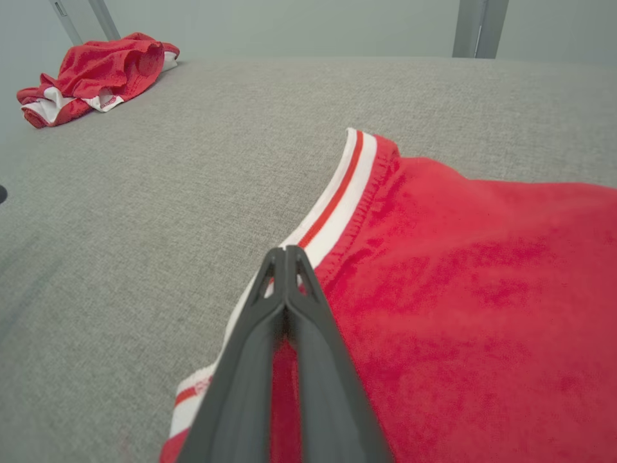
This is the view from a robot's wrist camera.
### Would you say the spot at (399, 212) or the spot at (264, 225) is farther from the camera?
the spot at (264, 225)

### What distance separates the spot at (90, 382) from the camera?
about 13.4 cm

### How far does the camera sit from the spot at (99, 350)?
about 14.3 cm

### What's the depth to the spot at (22, 440)?
about 12.6 cm

### Tell me how far it is between the spot at (90, 382) and the spot at (264, 225).
about 11.2 cm

### What's the range from the camera to the spot at (26, 396)?
about 13.7 cm

### The spot at (213, 278) is how far from the camera?
about 15.6 cm

### Checking: how far is the spot at (213, 278) from the spot at (22, 440)?
about 11.3 cm

